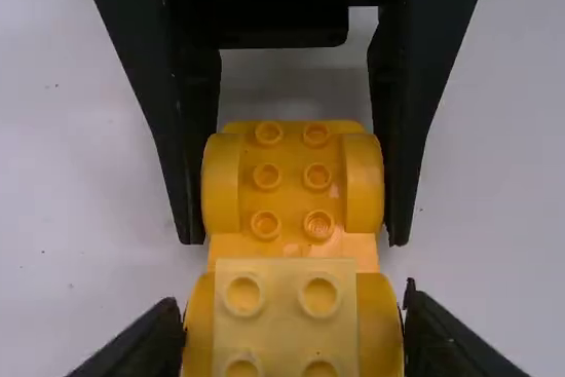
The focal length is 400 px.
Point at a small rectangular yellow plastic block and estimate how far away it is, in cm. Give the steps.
Location: (285, 317)
Endpoints: (214, 335), (356, 335)
Apparent span = 356 - 214 = 142 px
Physical span: about 3.5 cm
Distance = focal length * physical span / apparent span = 400 * 3.5 / 142 = 9.9 cm
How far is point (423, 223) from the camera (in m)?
0.145
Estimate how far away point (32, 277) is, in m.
0.137
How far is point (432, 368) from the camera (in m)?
0.076
